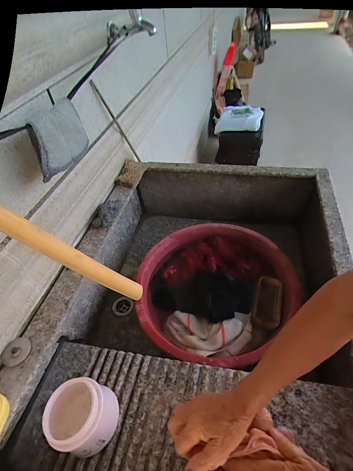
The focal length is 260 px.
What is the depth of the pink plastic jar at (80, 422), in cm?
42.4
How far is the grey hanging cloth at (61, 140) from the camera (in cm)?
43.2
